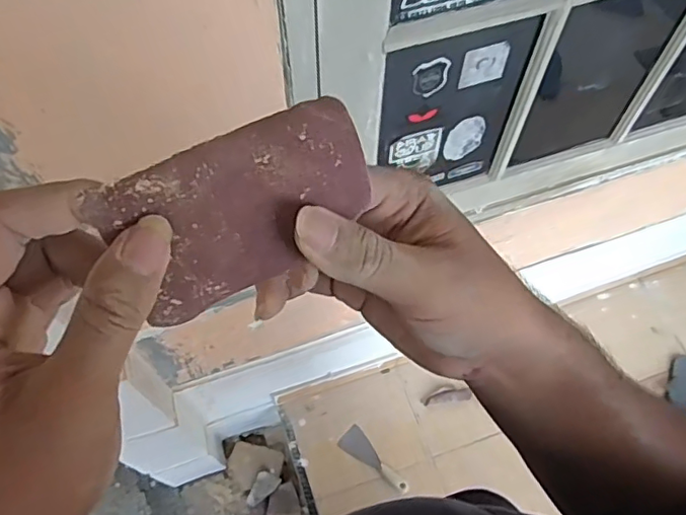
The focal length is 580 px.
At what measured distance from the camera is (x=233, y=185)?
0.21m

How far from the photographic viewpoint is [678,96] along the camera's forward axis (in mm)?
944

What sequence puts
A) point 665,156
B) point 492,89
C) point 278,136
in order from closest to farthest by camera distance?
point 278,136 → point 492,89 → point 665,156

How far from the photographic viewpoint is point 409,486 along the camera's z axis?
148.5 centimetres

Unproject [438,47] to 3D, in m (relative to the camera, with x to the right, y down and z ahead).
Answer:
(0.108, -0.238, 0.656)

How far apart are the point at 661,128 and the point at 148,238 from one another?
1036 mm

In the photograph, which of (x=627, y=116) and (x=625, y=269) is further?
(x=625, y=269)

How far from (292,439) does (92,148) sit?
3.657ft

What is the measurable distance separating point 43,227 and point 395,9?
491mm

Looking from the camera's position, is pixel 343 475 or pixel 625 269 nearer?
pixel 343 475

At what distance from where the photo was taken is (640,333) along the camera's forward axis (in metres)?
1.69

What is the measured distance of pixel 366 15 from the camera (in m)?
0.57

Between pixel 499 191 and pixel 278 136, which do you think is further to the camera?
pixel 499 191

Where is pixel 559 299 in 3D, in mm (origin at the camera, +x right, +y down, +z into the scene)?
(663, 129, 1771)

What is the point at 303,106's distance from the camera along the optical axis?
0.697ft

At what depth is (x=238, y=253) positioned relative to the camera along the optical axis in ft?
0.71

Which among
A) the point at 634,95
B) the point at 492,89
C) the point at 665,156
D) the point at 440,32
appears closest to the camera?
the point at 440,32

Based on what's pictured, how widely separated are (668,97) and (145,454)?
141.8cm

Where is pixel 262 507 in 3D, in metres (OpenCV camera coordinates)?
(-0.230, 0.718, 1.664)

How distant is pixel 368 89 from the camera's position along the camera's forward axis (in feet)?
2.17

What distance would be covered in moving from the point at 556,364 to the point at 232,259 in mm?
165

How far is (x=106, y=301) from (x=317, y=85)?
1.586ft

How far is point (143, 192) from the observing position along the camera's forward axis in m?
0.20
